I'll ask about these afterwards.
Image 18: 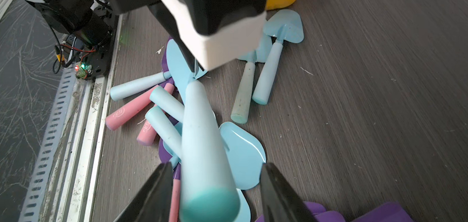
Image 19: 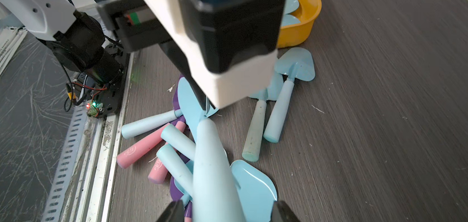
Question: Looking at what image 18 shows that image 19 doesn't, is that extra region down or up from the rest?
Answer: Down.

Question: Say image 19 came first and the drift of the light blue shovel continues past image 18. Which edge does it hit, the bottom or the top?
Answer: The top.

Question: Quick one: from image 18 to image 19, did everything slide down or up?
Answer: Down.

